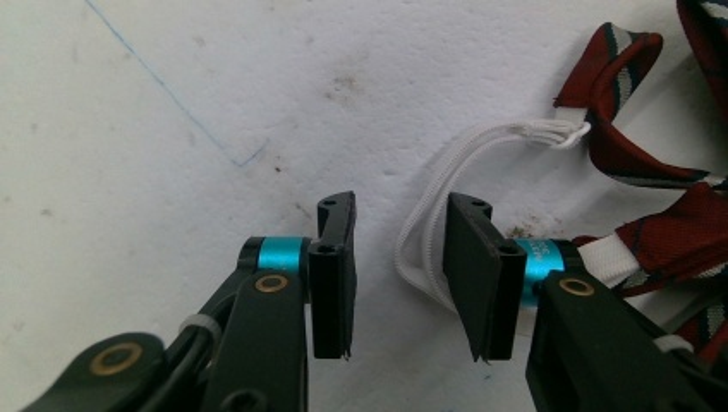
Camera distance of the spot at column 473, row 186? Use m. 0.115m
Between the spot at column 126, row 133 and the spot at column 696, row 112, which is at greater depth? the spot at column 126, row 133
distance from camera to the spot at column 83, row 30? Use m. 0.135m
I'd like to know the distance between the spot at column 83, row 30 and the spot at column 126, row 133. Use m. 0.043m
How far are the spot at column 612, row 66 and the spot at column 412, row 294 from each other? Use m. 0.083m
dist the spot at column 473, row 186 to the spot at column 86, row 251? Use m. 0.133m
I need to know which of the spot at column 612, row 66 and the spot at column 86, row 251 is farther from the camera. the spot at column 86, row 251
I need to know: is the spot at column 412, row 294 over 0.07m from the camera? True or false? true
